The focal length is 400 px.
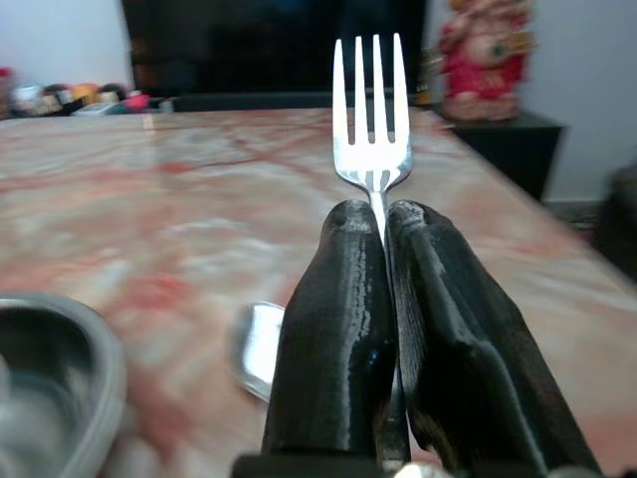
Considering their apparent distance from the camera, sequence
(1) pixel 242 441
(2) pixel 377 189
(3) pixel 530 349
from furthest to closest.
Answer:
(1) pixel 242 441, (2) pixel 377 189, (3) pixel 530 349

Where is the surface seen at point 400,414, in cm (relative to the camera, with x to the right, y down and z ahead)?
(1.5, 3.2, 7.4)

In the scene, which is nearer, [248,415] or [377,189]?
[377,189]

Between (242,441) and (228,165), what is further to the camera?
(228,165)

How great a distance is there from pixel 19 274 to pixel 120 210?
118 mm

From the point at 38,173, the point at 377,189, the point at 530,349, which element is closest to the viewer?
the point at 530,349

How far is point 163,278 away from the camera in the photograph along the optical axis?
298 mm

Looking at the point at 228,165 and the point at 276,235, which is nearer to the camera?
the point at 276,235

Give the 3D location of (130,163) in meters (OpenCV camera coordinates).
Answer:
(-0.252, -0.097, 0.542)

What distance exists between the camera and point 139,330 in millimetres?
250

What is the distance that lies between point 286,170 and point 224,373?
319 millimetres

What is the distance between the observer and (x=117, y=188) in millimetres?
462

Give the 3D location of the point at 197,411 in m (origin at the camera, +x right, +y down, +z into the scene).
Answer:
(-0.059, 0.086, 0.198)

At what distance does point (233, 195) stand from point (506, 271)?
0.905 ft

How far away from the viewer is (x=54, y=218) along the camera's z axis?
1.299ft

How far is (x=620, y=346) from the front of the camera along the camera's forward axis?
23.0 centimetres

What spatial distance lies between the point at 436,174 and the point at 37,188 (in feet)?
1.53

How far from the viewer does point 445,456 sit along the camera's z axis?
0.06 m

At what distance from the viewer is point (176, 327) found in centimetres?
25.1

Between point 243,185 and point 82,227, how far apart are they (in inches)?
6.51

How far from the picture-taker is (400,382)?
0.07m

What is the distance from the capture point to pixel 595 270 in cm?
29.8
